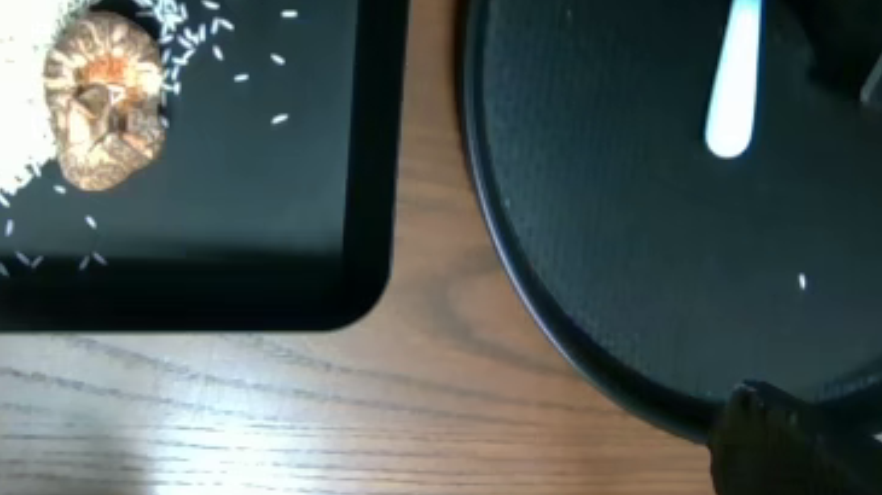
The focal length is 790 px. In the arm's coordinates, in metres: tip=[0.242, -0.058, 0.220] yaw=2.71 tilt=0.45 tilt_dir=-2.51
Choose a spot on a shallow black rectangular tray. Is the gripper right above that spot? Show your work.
Shallow black rectangular tray: pixel (252, 233)
Going straight down, the gripper lands at: (214, 193)
Gap right in the image: about 0.016 m
Gap up in the image: about -0.017 m
Image right, in the arm's axes = (cos(yaw), sin(yaw)) = (cos(2.71), sin(2.71)) = (-0.908, 0.418)
Image up, in the arm's axes = (-sin(yaw), cos(yaw)) = (-0.418, -0.908)
Move = gap right * image right + gap up * image up = 0.016 * (-0.908, 0.418) + (-0.017) * (-0.418, -0.908) = (-0.007, 0.022) m
Goal = tip + move = (0.242, -0.058) + (-0.007, 0.022) = (0.235, -0.036) m
Distance to move = sqrt((-0.007)^2 + 0.022^2) = 0.023 m
Lined up (within 0.02 m)? 0.023 >= 0.02, so no
